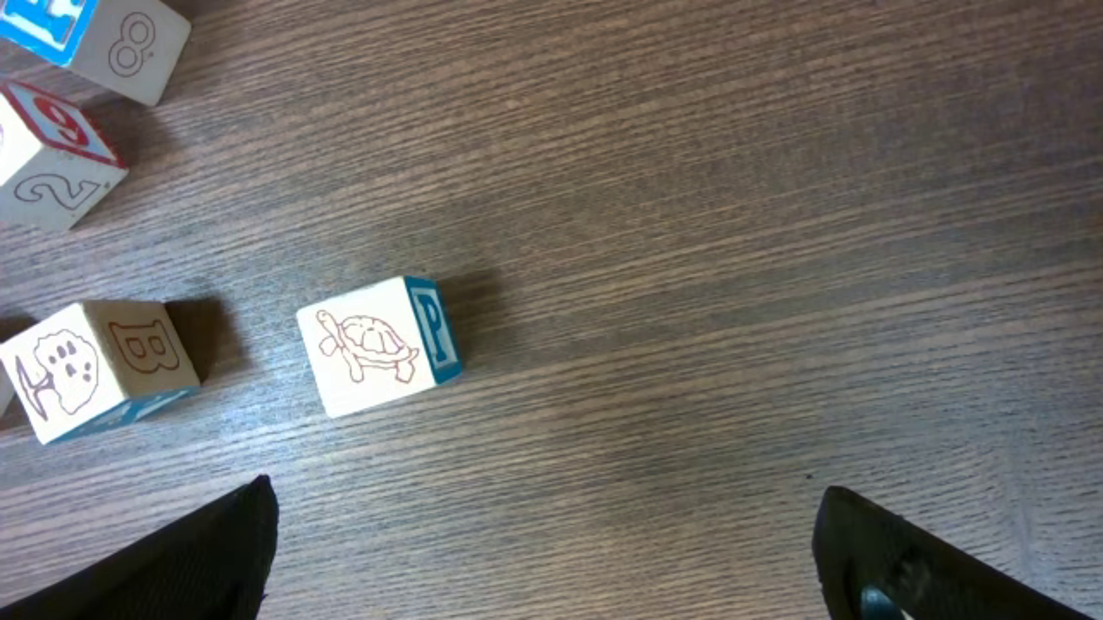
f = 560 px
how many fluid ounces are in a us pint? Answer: there are 16 fluid ounces in a us pint.
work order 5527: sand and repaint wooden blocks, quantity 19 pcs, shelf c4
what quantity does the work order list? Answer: 19 pcs
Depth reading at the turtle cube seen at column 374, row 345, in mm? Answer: 142
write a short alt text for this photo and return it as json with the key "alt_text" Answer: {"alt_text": "toy blocks with letters, numbers and animal drawings on a dark wood-grain surface, with black gripper tips at the bottom"}
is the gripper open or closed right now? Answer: open
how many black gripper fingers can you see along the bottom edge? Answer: two
